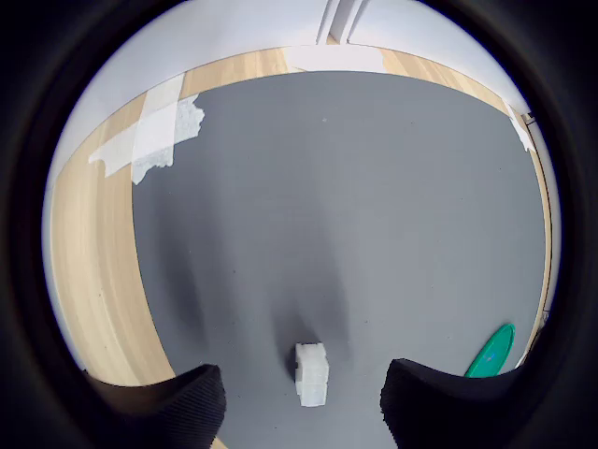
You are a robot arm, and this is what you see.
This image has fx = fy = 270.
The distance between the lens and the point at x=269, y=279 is 11.0 cm.
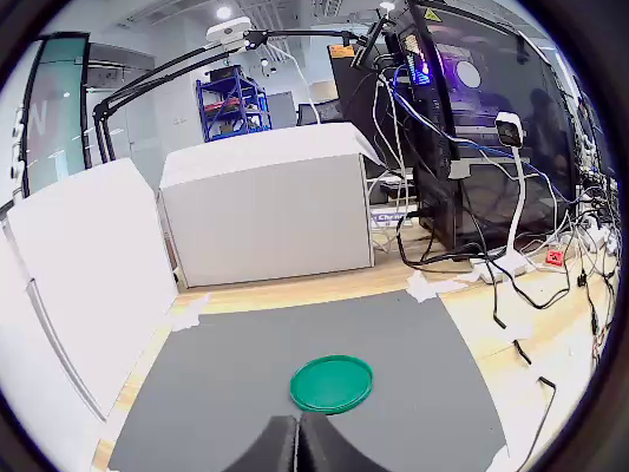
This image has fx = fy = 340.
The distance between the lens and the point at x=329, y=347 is 37.4 cm.
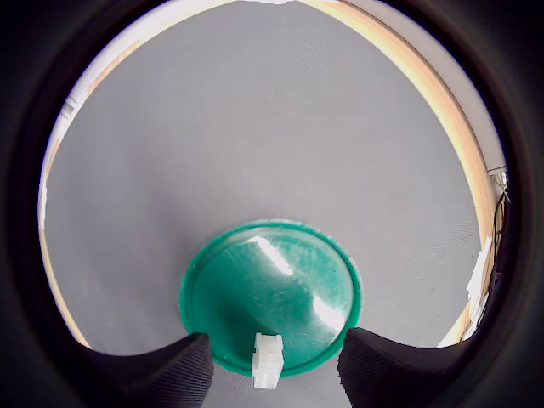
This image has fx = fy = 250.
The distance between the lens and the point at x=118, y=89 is 10.4 cm.
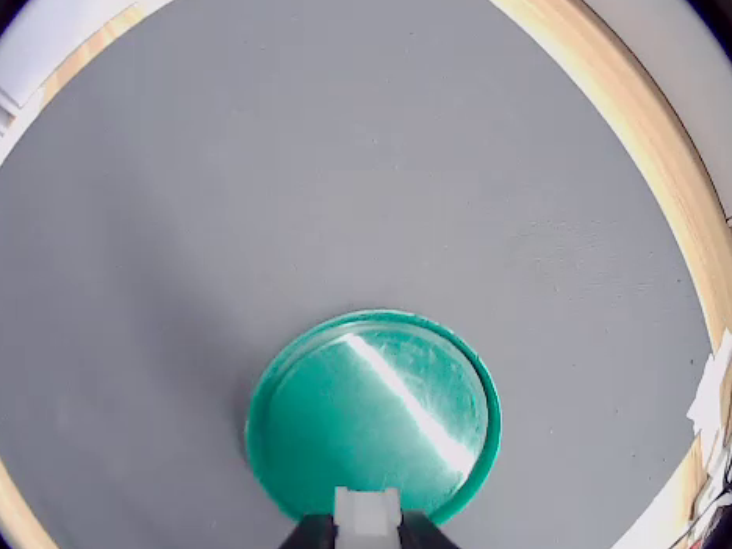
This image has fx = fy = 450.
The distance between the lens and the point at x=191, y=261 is 14.7 cm.
